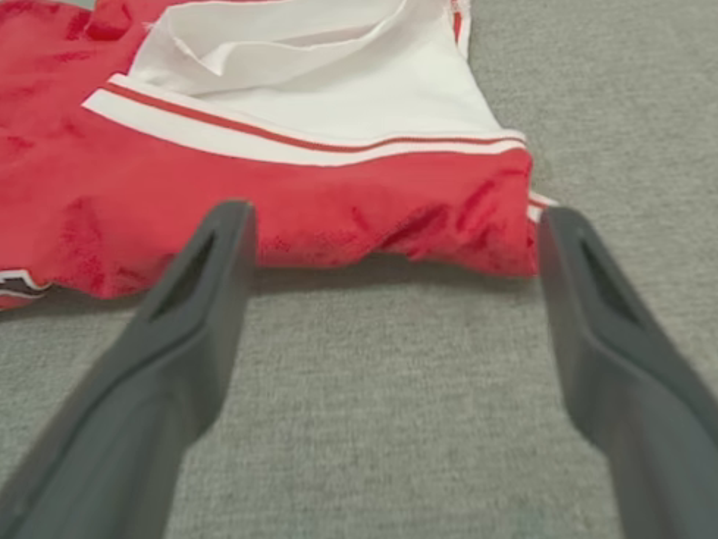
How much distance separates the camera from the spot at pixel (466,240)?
17.8cm
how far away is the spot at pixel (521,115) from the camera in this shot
23.8cm
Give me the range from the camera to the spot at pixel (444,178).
18.6cm
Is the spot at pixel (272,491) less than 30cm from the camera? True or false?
true
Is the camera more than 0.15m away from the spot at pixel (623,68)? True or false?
true
